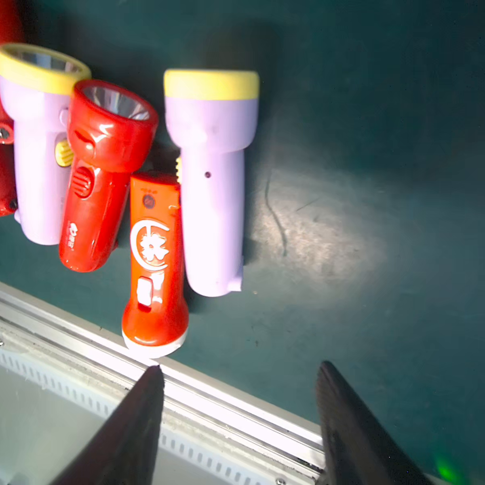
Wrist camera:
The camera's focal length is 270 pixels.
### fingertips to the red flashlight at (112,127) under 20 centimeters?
Yes

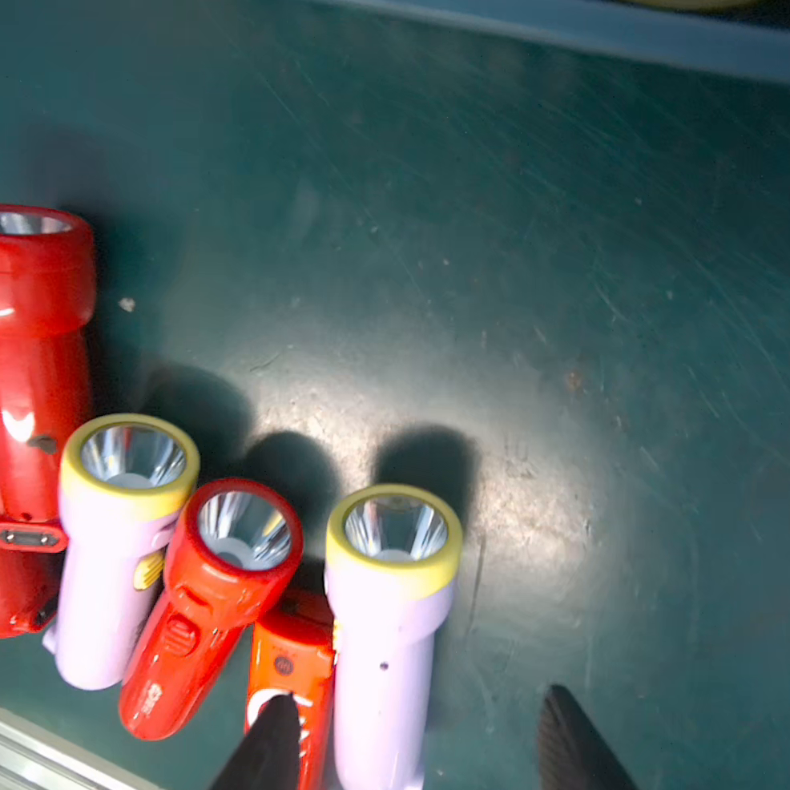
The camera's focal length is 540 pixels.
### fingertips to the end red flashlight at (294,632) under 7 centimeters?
No

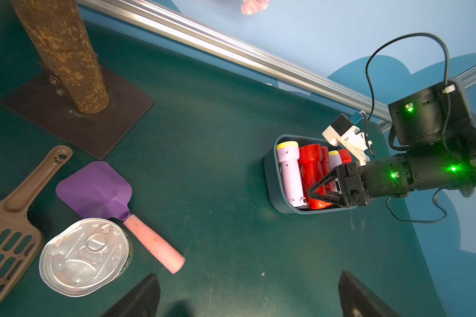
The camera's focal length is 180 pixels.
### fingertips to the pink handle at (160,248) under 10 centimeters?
No

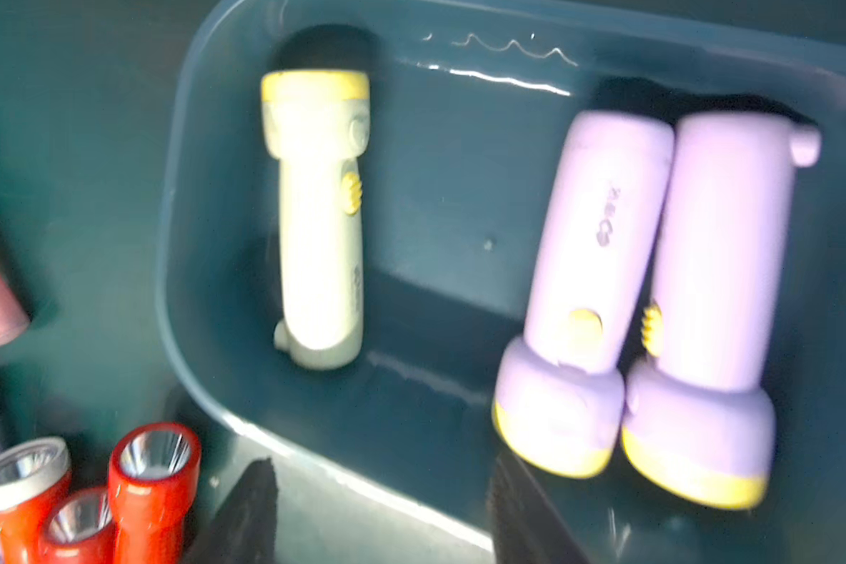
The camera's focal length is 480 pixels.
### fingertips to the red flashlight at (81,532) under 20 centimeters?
No

